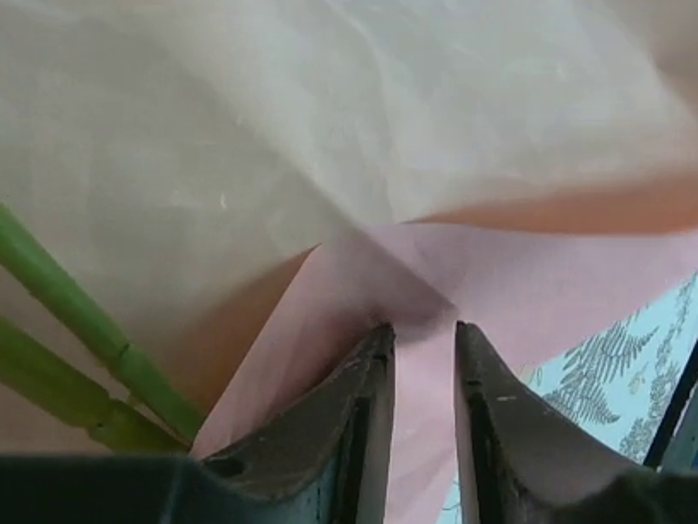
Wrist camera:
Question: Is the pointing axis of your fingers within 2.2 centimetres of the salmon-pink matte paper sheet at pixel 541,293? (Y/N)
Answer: N.

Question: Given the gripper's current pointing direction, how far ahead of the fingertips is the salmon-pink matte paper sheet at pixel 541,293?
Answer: Around 38 millimetres.

